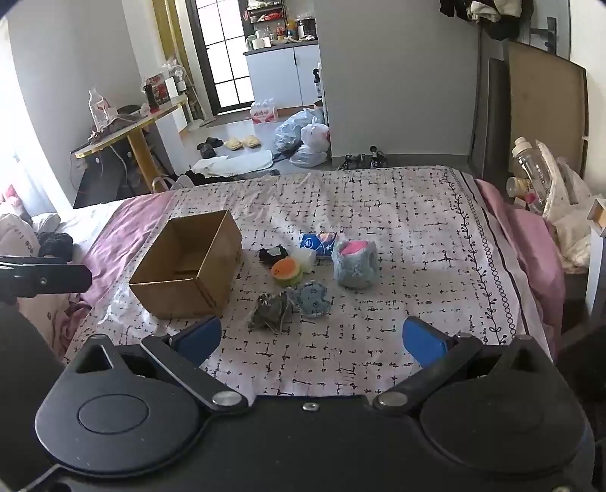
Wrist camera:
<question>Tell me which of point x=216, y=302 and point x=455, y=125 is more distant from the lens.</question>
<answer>Between point x=216, y=302 and point x=455, y=125, the greater distance from the camera belongs to point x=455, y=125.</answer>
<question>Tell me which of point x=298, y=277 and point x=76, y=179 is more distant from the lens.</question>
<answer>Between point x=298, y=277 and point x=76, y=179, the greater distance from the camera belongs to point x=76, y=179.</answer>
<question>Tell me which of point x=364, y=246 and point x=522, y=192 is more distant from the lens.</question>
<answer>Between point x=364, y=246 and point x=522, y=192, the greater distance from the camera belongs to point x=522, y=192.</answer>
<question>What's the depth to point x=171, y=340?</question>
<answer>Point x=171, y=340 is at a depth of 9 cm.</answer>
